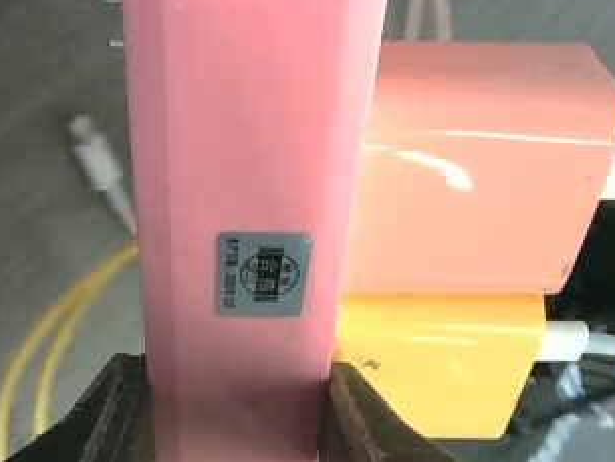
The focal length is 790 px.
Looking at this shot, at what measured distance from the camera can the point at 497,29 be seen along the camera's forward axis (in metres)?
0.369

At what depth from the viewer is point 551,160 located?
0.126 metres

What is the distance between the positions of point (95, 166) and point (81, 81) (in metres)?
0.024

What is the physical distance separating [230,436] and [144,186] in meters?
0.054

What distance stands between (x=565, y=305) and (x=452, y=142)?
0.308m

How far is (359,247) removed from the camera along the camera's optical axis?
0.134 meters

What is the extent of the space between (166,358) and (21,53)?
0.121m

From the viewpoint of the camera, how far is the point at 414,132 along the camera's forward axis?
12.2cm

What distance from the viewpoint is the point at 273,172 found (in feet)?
0.334

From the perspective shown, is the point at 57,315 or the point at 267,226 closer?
the point at 267,226

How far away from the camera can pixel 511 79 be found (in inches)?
4.97

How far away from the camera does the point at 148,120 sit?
9.6 centimetres

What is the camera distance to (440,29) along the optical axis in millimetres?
335

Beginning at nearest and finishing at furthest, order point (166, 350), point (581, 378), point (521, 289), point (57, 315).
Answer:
point (166, 350), point (521, 289), point (57, 315), point (581, 378)

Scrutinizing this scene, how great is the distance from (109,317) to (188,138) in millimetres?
147

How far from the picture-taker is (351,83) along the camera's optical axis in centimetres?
9.6

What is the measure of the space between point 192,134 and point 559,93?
6.0 centimetres

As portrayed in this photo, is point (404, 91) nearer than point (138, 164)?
No

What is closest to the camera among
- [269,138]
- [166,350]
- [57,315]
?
[269,138]

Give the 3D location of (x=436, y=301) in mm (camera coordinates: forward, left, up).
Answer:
(146, -23, -13)

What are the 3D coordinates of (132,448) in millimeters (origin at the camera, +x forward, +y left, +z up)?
(104, 24, -29)

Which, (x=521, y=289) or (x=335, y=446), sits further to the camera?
(x=521, y=289)

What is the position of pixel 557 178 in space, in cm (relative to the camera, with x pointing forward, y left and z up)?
(12.8, -3.9, 0.8)
